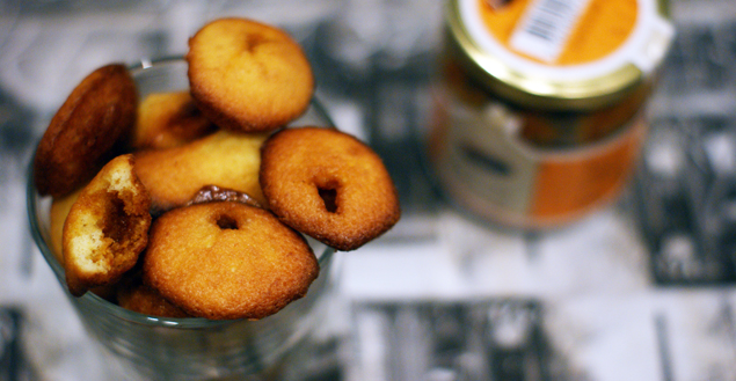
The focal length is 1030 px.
Kindly provide the distance between the pile of madeleines at column 206, row 181 and the glass rim at column 104, row 302.
(1) 2.0 centimetres (2) 4.1 centimetres (3) 1.0 centimetres
(2) 4.1 centimetres

Based on this photo, what's the distance between the jar label at column 525, row 168 and point column 28, row 4?
(1) 24.3 centimetres (2) 2.3 centimetres (3) 11.1 centimetres (4) 5.1 centimetres
(1) 24.3 centimetres

I'd like the distance from the camera to the pile of madeleines.
(1) 27.7 centimetres (2) 16.7 centimetres
(1) 27.7 centimetres

Which lies at the greater depth: the jar label at column 525, row 168 or the golden brown madeleine at column 226, row 262?
(1) the golden brown madeleine (2) the jar label
(2) the jar label

Distance of the glass rim from the lens?
(1) 15.7 centimetres (2) 26.6 centimetres
(2) 26.6 centimetres

Which has the larger depth value, point column 357, row 71 or point column 45, row 323?
(1) point column 357, row 71 (2) point column 45, row 323
(1) point column 357, row 71

How far back from the lens is point column 141, row 50?
(1) 352.6 centimetres (2) 46.5 centimetres (3) 179.5 centimetres (4) 91.4 centimetres
(2) 46.5 centimetres

